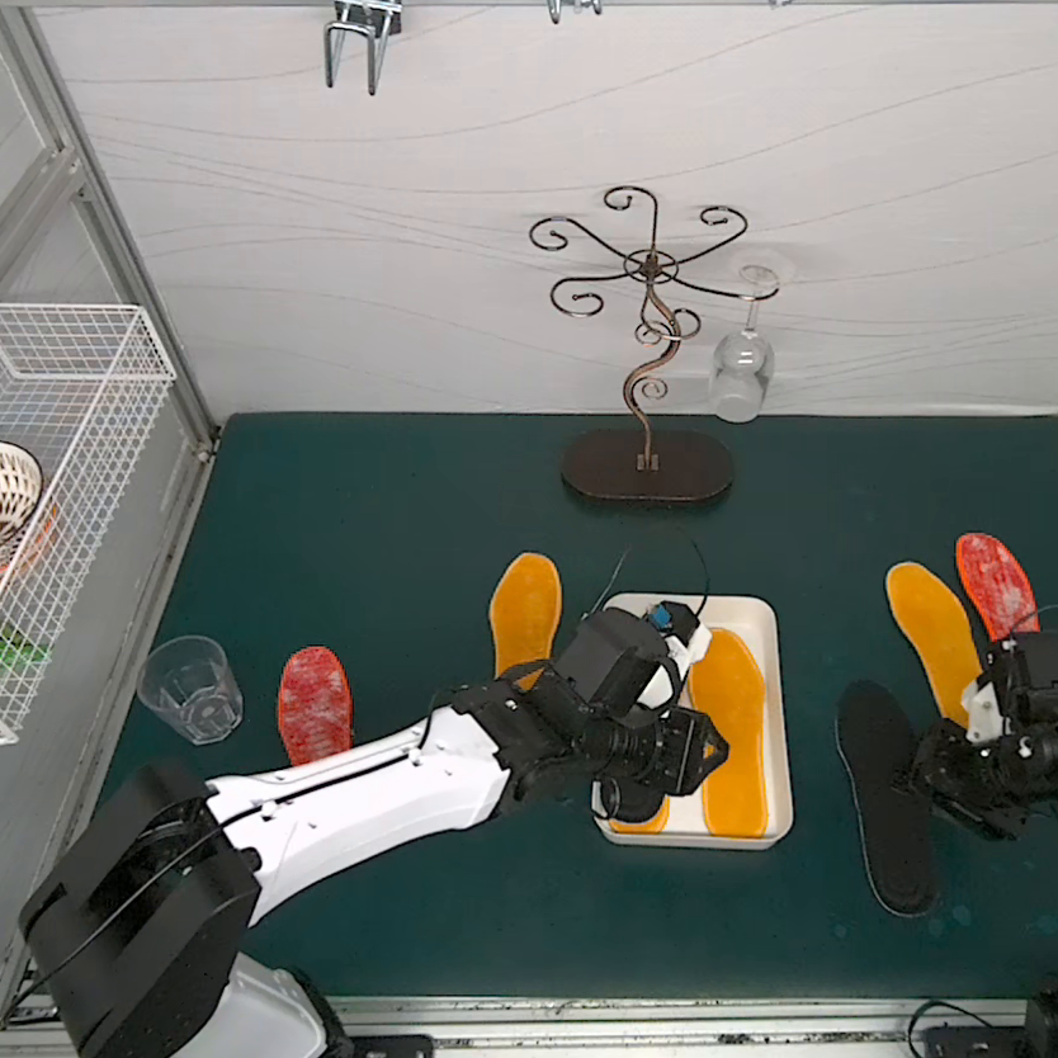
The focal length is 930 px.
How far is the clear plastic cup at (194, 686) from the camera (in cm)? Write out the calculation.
Edges: (149, 648), (240, 725)
Actual span: about 12.2 cm
Span in the image = sqrt((240 - 149)^2 + (725 - 648)^2) = 119 px
Depth = focal length * actual span / span in the image = 930 * 12.2 / 119 = 95.3 cm
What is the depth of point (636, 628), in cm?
67.5
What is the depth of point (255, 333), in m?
1.16
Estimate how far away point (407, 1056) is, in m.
0.76
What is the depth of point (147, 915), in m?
0.43
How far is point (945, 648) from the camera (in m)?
1.02
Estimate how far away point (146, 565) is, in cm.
114.9
